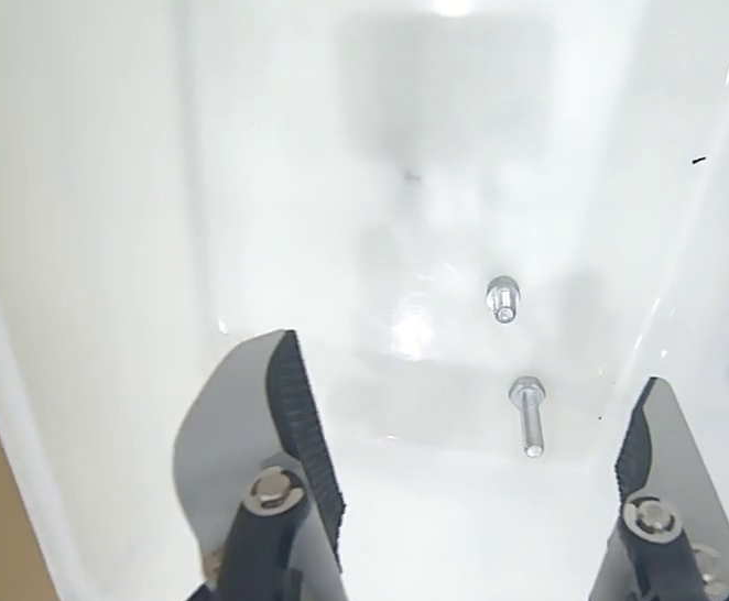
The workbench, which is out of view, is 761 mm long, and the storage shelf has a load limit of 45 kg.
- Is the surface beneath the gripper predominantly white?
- Yes, it is.
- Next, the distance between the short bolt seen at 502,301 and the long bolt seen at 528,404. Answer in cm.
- Somewhere around 4.6 centimetres.
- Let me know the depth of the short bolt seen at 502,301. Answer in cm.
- Roughly 19.6 centimetres from the viewpoint.
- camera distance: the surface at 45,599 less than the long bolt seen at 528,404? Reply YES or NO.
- NO
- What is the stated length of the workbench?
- The workbench is stated to be 761 mm long.
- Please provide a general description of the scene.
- Two silver bolts lie in a smooth, glossy white container, one appearing longer than the other. The two grey and black jaws of a gripper extend into view from the bottom of the photo. Soft shadows and bright reflections are visible on the container's surface.
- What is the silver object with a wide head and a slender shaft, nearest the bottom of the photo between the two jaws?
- It is a metal bolt.
